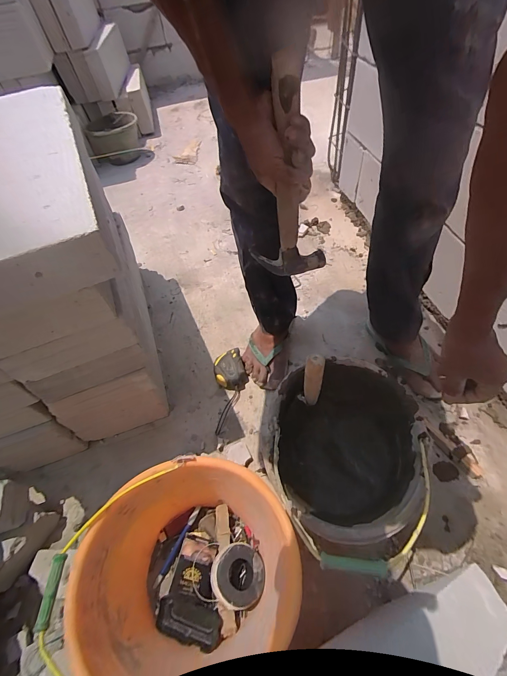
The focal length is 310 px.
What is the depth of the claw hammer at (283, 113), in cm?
46.1
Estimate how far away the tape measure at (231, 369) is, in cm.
81.4
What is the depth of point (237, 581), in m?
0.523
